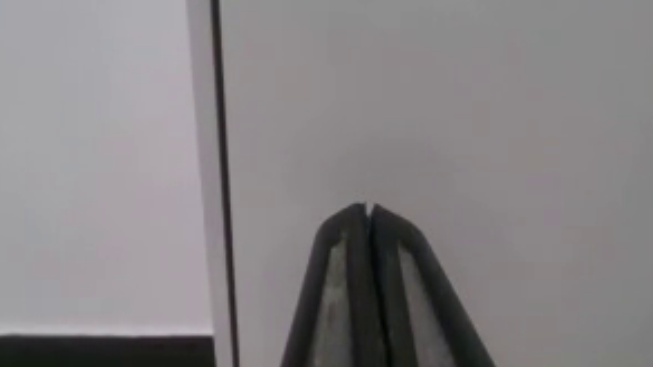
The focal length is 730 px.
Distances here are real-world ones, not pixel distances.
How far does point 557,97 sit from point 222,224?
0.144 metres

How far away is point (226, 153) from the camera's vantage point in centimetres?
29.6

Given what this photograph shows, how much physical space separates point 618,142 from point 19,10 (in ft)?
1.383

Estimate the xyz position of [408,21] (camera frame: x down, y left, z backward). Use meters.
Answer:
(-0.057, -0.029, -0.273)

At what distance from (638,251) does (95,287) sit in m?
0.498

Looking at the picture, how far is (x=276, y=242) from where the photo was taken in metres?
0.322

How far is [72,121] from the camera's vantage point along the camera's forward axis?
58.5 centimetres

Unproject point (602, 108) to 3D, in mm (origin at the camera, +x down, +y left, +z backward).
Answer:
(-29, -109, -299)

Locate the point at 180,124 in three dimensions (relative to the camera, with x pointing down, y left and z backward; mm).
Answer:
(-45, 115, -587)

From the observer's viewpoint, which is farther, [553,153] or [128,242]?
[128,242]

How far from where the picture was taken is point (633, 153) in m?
0.312

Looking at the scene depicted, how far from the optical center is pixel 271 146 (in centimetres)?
29.7

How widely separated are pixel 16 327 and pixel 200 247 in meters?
0.211

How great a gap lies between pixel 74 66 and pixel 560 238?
1.266 feet

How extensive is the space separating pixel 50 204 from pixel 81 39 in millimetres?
157

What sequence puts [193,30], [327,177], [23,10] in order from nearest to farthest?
[193,30], [327,177], [23,10]

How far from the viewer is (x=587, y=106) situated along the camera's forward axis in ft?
0.978

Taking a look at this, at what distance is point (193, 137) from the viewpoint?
59.6 cm

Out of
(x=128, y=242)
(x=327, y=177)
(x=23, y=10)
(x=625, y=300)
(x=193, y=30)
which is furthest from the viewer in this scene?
(x=128, y=242)

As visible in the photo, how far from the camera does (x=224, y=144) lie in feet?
0.963

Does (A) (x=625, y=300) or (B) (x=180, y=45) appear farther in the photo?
(B) (x=180, y=45)

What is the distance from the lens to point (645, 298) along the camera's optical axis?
361mm

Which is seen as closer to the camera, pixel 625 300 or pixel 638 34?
pixel 638 34
